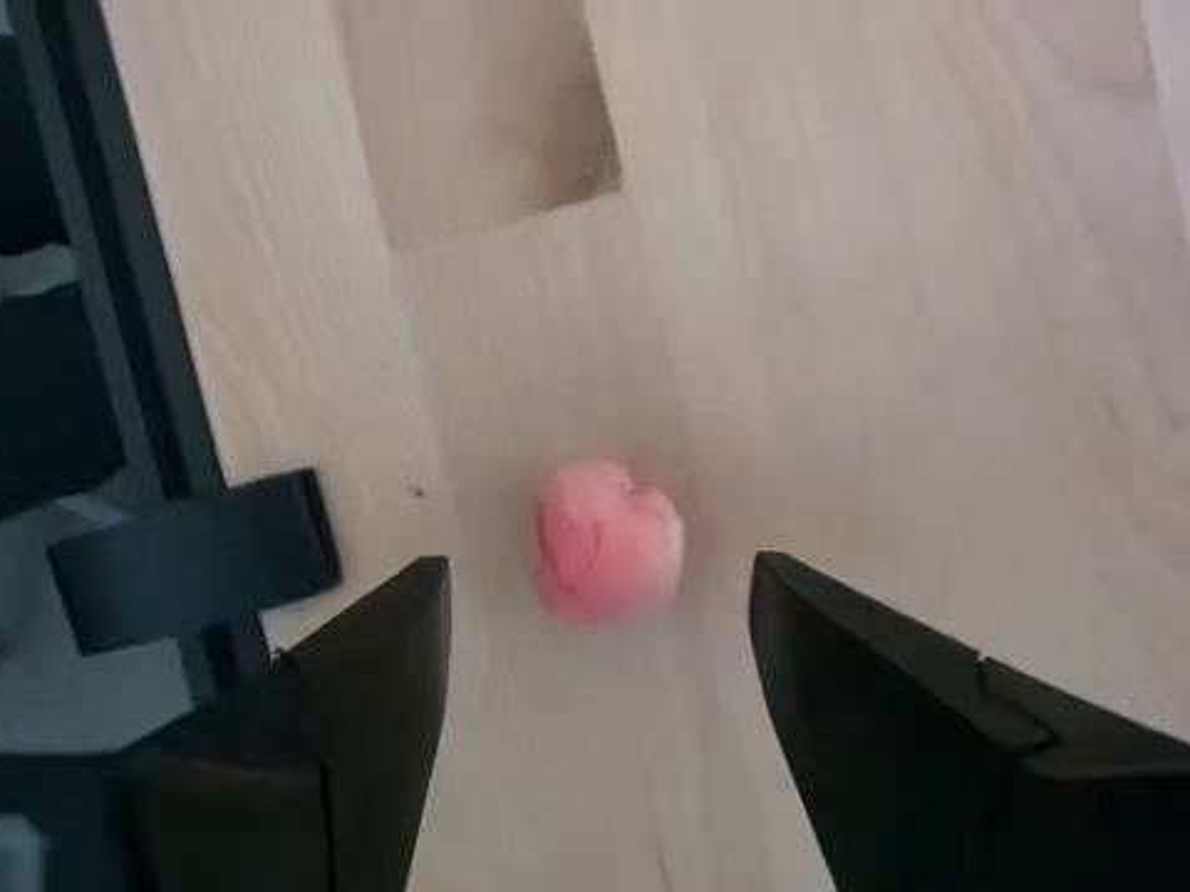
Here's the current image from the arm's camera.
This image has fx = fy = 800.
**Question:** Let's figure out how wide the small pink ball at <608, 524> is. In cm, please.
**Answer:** Probably around 2.4cm.

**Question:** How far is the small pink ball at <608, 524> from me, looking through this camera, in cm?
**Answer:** 13.3cm or so.

